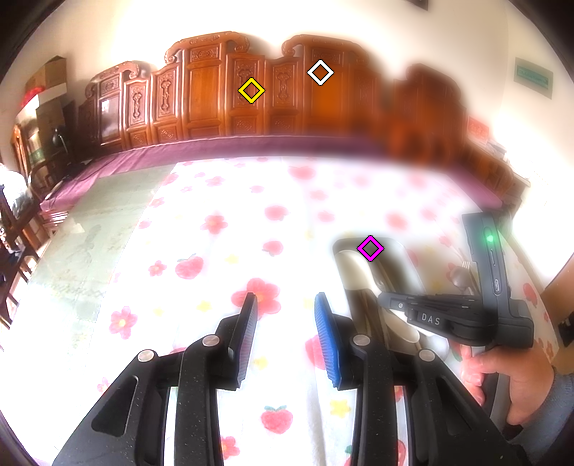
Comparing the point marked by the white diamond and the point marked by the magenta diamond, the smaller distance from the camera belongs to the point marked by the magenta diamond.
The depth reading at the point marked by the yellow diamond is 1.016 m.
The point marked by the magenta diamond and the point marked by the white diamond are 1.183 m apart.
